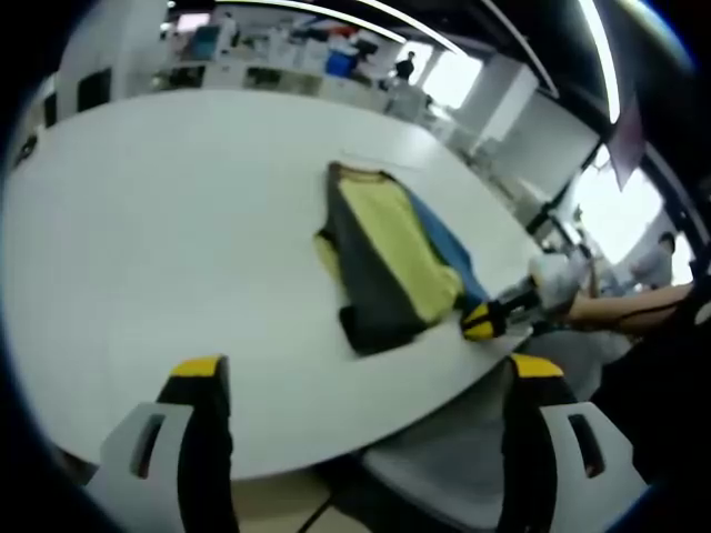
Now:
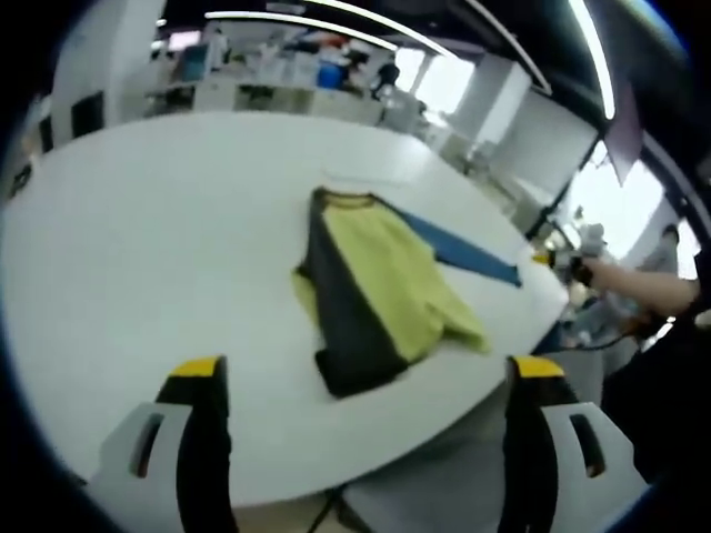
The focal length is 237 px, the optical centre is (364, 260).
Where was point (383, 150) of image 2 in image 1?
[392, 136]
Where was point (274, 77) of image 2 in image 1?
[284, 61]
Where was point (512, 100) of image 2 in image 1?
[518, 100]
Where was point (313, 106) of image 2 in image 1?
[321, 92]
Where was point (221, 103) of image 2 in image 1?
[231, 83]
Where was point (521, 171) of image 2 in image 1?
[523, 170]
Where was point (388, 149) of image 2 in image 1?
[397, 135]
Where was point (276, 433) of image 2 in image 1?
[296, 392]
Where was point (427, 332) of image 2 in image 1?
[442, 297]
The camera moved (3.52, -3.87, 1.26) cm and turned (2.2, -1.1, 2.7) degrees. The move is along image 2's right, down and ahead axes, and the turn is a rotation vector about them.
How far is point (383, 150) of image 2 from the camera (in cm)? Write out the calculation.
Same point in image 1: (392, 136)
Lens distortion: too large to triangulate
Depth by eye ≈ 87.7 cm
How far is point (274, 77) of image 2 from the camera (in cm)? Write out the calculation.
Same point in image 1: (284, 61)
Lens distortion: too large to triangulate
Depth by eye ≈ 161.2 cm
